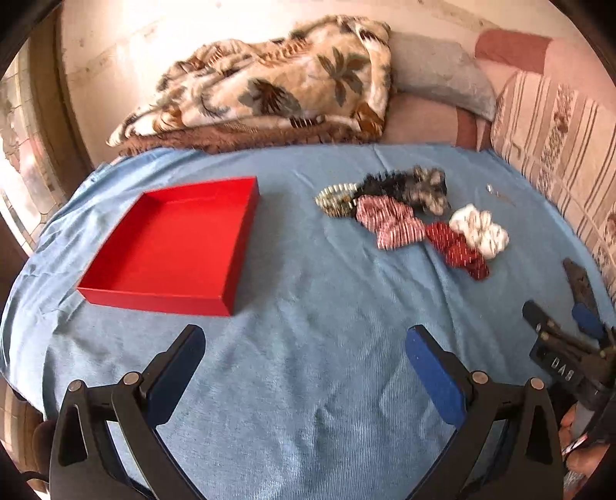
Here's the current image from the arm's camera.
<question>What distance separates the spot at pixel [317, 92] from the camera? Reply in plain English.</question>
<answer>Seen from the camera, the spot at pixel [317, 92] lies at a depth of 46 cm.</answer>
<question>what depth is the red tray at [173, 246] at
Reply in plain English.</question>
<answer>The depth of the red tray at [173, 246] is 30 cm.</answer>
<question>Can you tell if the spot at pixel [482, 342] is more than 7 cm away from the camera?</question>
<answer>yep</answer>
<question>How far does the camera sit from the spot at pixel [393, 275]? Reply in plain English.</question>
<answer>The camera is separated from the spot at pixel [393, 275] by 26 cm.</answer>
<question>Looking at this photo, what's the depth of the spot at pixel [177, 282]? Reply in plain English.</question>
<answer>Along the camera's viewing axis, the spot at pixel [177, 282] is 26 cm out.</answer>
